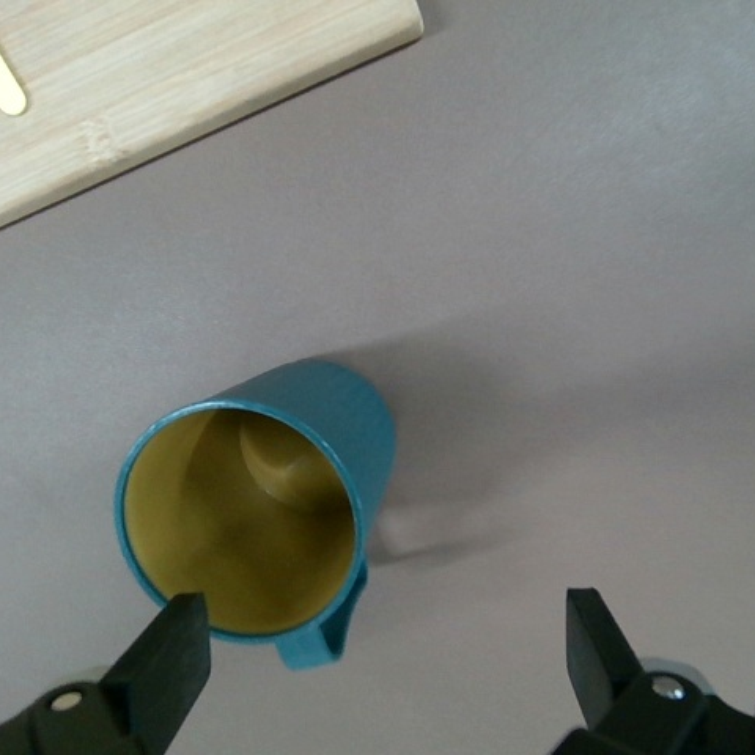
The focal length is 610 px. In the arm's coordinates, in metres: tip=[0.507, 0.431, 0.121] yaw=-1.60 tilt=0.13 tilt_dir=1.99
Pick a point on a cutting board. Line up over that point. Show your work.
Cutting board: pixel (126, 79)
Going straight down, the gripper lands at: (433, 466)
Gap right in the picture ≈ -0.119 m
Gap up in the picture ≈ 0.165 m
Picture right, in the arm's axes = (cos(yaw), sin(yaw)) = (cos(-1.60), sin(-1.60)) = (-0.029, -1.000)
Picture up, in the arm's axes = (-sin(yaw), cos(yaw)) = (1.000, -0.029)
Move = gap right × picture right + gap up × picture up = -0.119 × (-0.029, -1.000) + 0.165 × (1.000, -0.029) = (0.168, 0.114) m
Target = tip + move = (0.507, 0.431) + (0.168, 0.114) = (0.675, 0.545) m
Length of the move = √(0.168² + 0.114²) = 0.203 m
Lined up before moving (within 0.02 m)? 0.203 ≥ 0.02, so no
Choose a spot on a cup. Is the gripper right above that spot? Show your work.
Cup: pixel (247, 496)
Going straight down, the gripper lands at: (433, 466)
Gap right in the picture ≈ -0.079 m
Gap up in the picture ≈ -0.007 m
Picture right, in the arm's axes = (cos(yaw), sin(yaw)) = (cos(-1.60), sin(-1.60)) = (-0.029, -1.000)
Picture up, in the arm's axes = (-sin(yaw), cos(yaw)) = (1.000, -0.029)
Move = gap right × picture right + gap up × picture up = -0.079 × (-0.029, -1.000) + (-0.007) × (1.000, -0.029) = (-0.005, 0.079) m
Target = tip + move = (0.507, 0.431) + (-0.005, 0.079) = (0.502, 0.510) m
Length of the move = √((-0.005)² + 0.079²) = 0.079 m
Lined up (within 0.02 m)? 0.079 ≥ 0.02, so no
